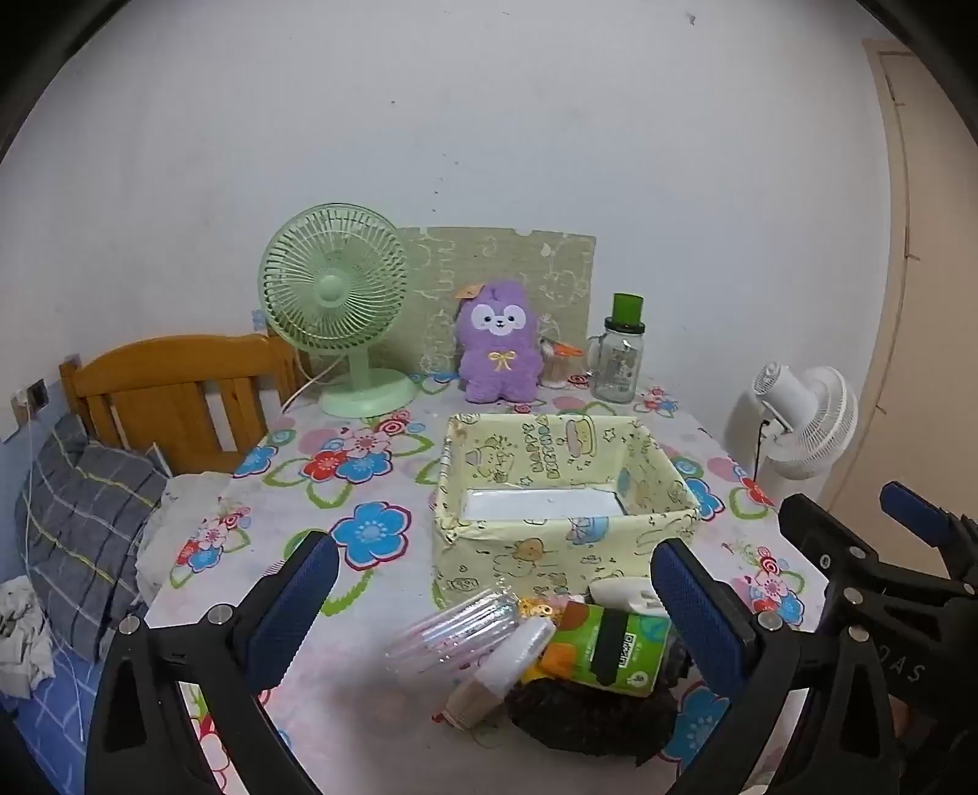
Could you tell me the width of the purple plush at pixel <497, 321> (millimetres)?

125 millimetres

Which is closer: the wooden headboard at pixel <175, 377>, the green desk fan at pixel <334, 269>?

the green desk fan

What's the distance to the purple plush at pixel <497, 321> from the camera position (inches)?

23.6 inches

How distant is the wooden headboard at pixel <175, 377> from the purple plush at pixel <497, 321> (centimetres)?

73.9 centimetres

